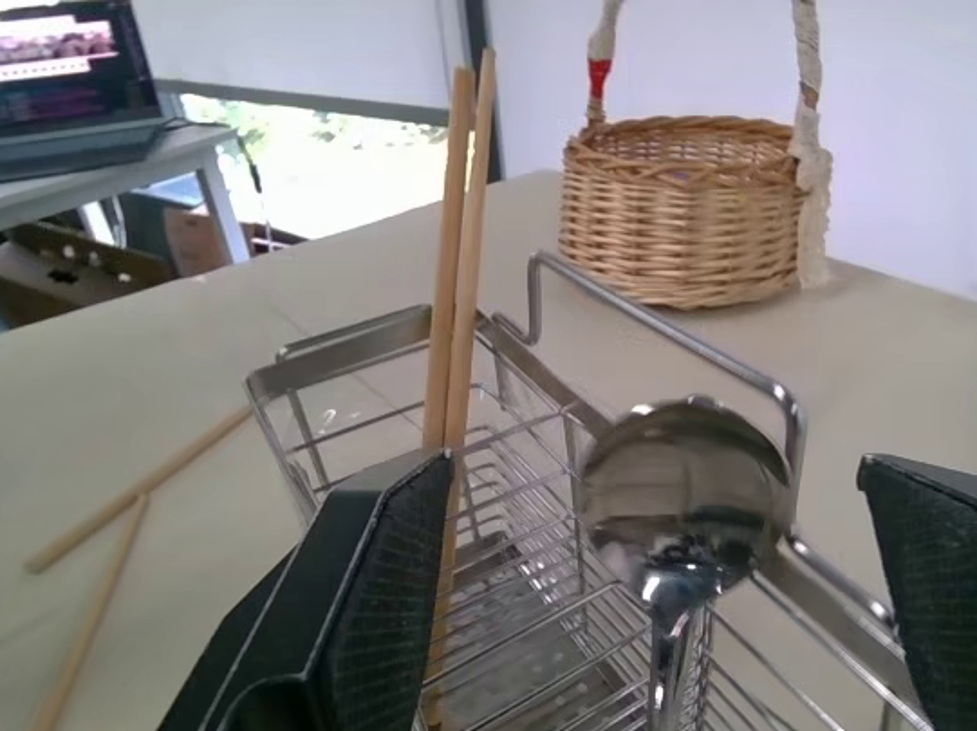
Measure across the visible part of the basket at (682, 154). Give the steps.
True size ≈ 21.5 cm
Endpoints: (564, 154), (828, 154)
Apparent size = 828 - 564 = 264 px
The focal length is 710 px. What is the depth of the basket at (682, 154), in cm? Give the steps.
Depth = focal length * true size / apparent size = 710 * 21.5 / 264 = 57.8 cm
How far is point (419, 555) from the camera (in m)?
0.09
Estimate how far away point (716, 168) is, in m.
0.54
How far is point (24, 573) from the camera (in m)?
0.36
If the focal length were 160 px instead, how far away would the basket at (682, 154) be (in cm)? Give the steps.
Depth = focal length * true size / apparent size = 160 * 21.5 / 264 = 13.0 cm
